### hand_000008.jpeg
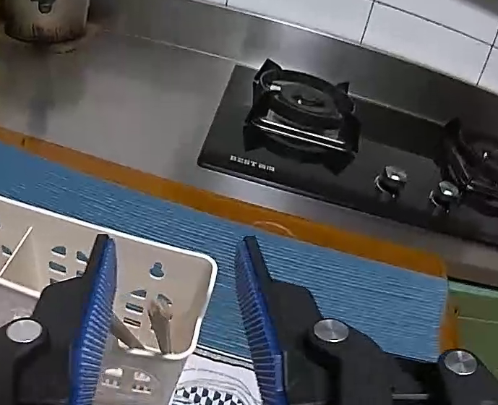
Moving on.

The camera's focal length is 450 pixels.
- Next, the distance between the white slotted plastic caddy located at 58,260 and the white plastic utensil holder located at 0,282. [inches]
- approx 2.9 inches
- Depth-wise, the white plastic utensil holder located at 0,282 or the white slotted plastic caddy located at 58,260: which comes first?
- The closer one is the white plastic utensil holder.
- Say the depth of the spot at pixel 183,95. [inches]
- 31.8 inches or so.
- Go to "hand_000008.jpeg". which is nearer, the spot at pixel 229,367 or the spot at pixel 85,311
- The spot at pixel 85,311 is closest.
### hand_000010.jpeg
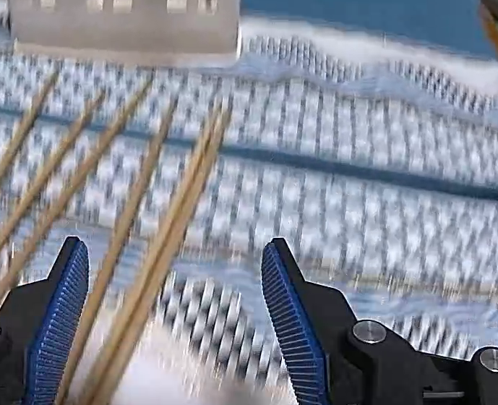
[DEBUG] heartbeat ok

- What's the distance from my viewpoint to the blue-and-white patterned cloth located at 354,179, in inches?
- About 10.7 inches.
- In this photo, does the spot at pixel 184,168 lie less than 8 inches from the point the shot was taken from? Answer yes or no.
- no
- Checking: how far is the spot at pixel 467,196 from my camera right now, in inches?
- Somewhere near 10.8 inches.
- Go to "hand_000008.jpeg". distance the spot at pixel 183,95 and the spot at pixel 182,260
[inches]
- approx 22.8 inches
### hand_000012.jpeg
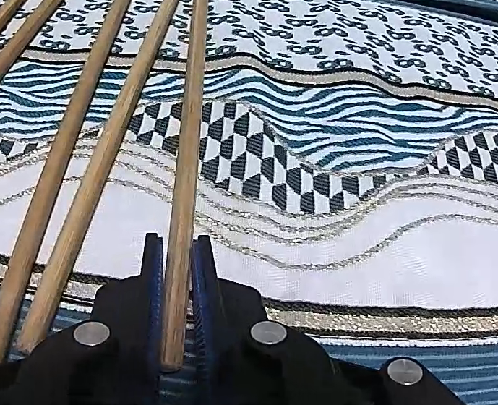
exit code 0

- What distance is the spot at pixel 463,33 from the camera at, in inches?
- Maybe 8.1 inches.
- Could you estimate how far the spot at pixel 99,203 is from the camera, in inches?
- Roughly 5.5 inches.
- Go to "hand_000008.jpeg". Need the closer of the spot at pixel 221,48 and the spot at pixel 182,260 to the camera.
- The nearer one is the spot at pixel 182,260.
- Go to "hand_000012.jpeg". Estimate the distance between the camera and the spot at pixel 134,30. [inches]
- Somewhere near 7.3 inches.
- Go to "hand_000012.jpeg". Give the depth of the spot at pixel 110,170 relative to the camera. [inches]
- It's about 5.8 inches away.
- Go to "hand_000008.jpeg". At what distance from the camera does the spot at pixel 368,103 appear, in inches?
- Estimated at 39.3 inches.
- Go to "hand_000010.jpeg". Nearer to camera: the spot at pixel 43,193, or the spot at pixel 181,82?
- The spot at pixel 43,193 is closer to the camera.
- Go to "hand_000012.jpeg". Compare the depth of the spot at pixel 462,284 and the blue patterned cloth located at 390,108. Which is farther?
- It would be the blue patterned cloth located at 390,108.
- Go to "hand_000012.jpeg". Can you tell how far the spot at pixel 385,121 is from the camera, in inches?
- 6.6 inches from the camera.
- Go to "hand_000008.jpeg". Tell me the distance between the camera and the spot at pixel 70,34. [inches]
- Approximately 33.8 inches.
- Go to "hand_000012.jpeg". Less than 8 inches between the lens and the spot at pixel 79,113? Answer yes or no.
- yes
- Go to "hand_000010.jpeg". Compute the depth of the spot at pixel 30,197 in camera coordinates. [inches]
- Roughly 9.4 inches.
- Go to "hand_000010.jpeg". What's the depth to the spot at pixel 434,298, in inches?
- Looks like 9.0 inches.
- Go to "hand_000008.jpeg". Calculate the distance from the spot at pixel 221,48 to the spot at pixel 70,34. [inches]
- About 13.8 inches apart.
